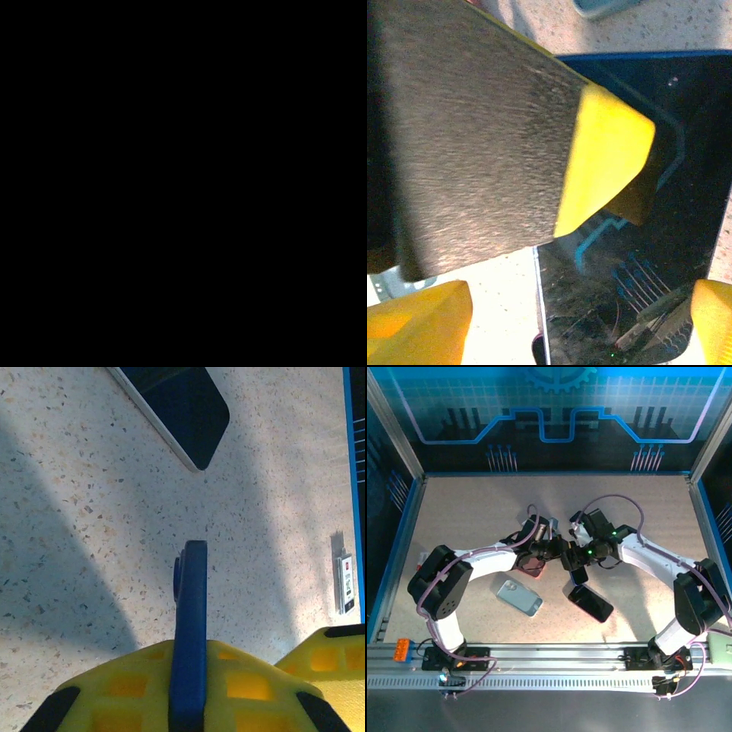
* **jaws-to-glossy black slab phone seen at (682,190) translation:** Right: 29 mm, up: 33 mm and forward: 8 mm.
